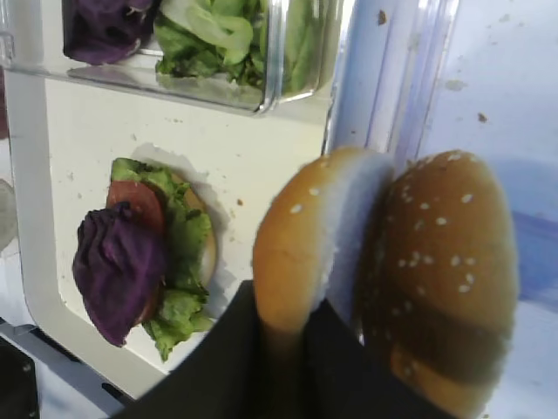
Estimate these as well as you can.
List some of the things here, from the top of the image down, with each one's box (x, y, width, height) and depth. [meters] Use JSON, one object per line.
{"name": "clear plastic container", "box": [0, 0, 337, 113], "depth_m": 0.194}
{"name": "green lettuce", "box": [154, 0, 173, 93], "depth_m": 0.209}
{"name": "purple cabbage leaf", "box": [64, 0, 96, 65], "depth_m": 0.238}
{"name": "white tray", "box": [8, 74, 321, 323], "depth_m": 0.316}
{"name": "green lettuce", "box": [111, 158, 101, 203], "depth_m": 0.250}
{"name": "red tomato slice", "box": [106, 181, 59, 54], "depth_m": 0.245}
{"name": "purple cabbage leaf", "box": [72, 203, 95, 144], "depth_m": 0.228}

